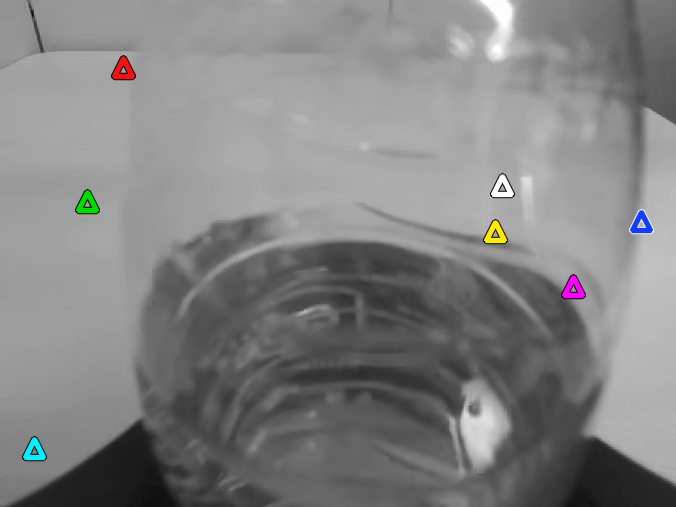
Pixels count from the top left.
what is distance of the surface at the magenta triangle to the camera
About 24.6 cm.
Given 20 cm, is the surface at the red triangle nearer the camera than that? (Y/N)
N.
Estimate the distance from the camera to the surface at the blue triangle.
About 30.3 cm.
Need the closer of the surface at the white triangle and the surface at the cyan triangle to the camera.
The surface at the cyan triangle.
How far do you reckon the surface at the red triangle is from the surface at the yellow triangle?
About 43.4 cm.
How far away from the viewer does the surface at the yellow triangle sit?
About 28.5 cm.
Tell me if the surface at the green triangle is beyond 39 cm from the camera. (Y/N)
N.
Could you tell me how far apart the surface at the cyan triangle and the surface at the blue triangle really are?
About 31.4 cm.
